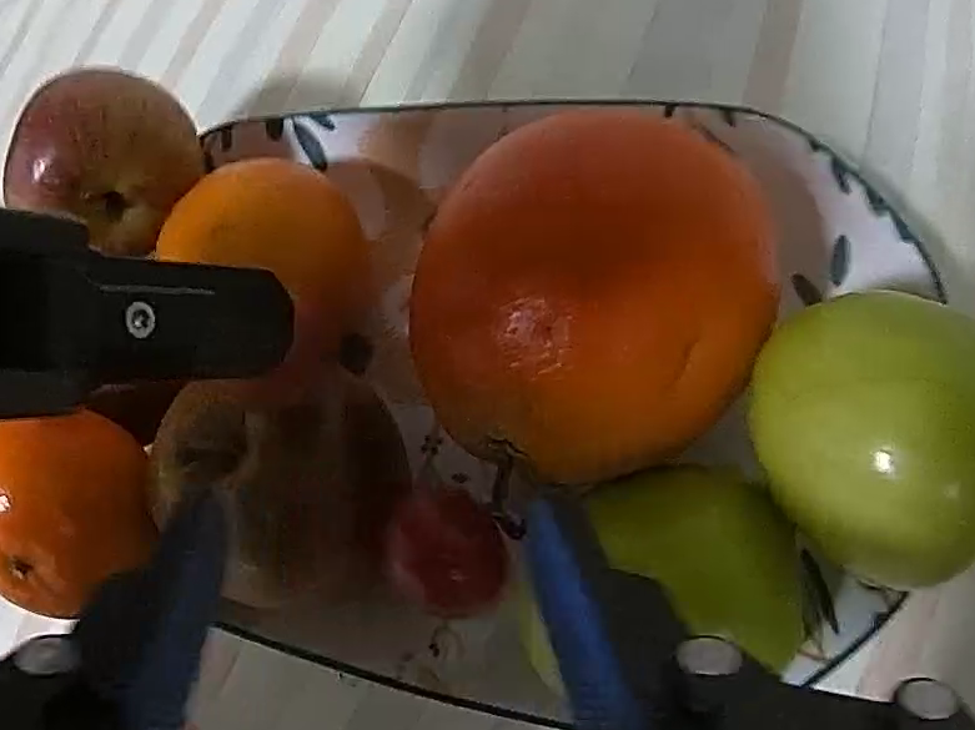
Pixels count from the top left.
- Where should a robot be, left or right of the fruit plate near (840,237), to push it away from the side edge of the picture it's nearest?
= right
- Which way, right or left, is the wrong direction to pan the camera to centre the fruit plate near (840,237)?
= left
